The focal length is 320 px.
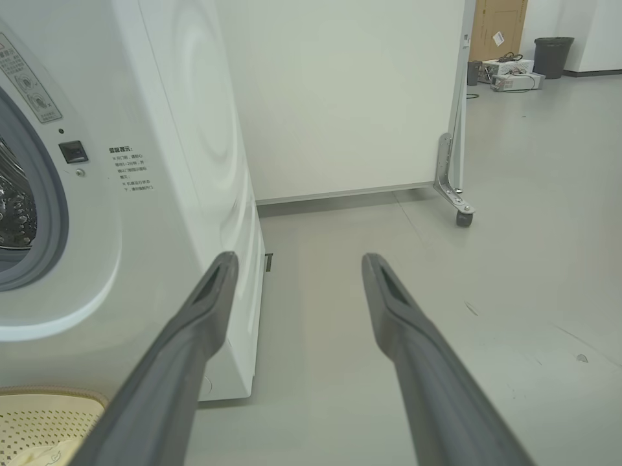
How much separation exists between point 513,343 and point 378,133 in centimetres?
67.0

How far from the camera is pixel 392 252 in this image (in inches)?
35.90

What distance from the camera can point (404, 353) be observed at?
7.6cm

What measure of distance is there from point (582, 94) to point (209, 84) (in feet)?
9.354

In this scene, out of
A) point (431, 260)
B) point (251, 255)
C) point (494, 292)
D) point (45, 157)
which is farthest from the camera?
point (431, 260)

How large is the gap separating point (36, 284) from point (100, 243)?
0.424 feet

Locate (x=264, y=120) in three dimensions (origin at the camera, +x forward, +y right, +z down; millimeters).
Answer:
(930, -140, -335)

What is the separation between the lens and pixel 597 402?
1.735ft

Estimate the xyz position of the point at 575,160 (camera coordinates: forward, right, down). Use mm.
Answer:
(1359, 1100, -304)

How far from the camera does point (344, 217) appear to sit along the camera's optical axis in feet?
3.618

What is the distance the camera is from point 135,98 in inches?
10.48

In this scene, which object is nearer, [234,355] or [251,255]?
[234,355]

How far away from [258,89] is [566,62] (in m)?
3.402

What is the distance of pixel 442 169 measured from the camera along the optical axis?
3.623ft

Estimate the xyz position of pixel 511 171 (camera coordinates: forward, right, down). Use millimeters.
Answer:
(1323, 808, -250)

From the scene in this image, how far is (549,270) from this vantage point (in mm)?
811

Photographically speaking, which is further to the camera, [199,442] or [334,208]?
[334,208]

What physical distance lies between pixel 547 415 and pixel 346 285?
44.2 cm

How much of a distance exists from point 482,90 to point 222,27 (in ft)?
8.355

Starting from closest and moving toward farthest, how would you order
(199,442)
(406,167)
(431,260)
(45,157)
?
1. (45,157)
2. (199,442)
3. (431,260)
4. (406,167)

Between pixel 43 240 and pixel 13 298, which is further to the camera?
pixel 13 298

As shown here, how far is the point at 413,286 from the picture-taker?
31.40 inches

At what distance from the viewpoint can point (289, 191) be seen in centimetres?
106.1
